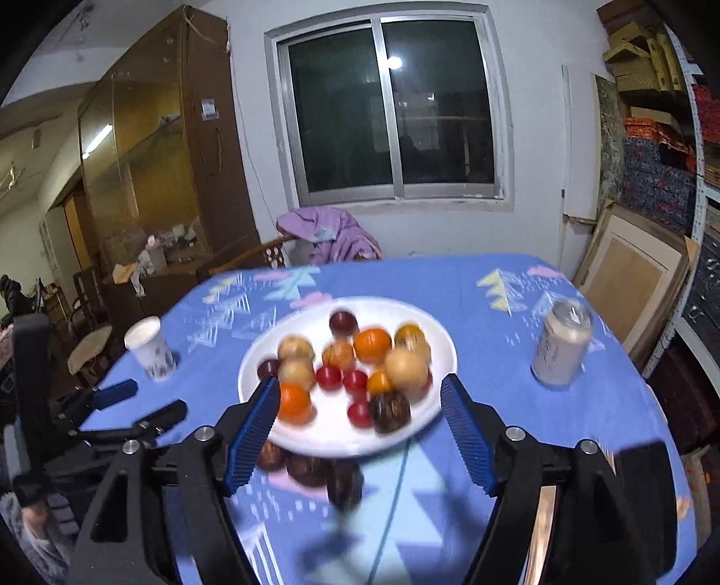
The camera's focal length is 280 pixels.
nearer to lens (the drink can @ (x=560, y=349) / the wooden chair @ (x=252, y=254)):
the drink can
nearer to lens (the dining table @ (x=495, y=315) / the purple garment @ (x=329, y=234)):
the dining table
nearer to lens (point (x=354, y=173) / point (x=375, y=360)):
point (x=375, y=360)
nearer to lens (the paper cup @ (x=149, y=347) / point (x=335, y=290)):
the paper cup @ (x=149, y=347)
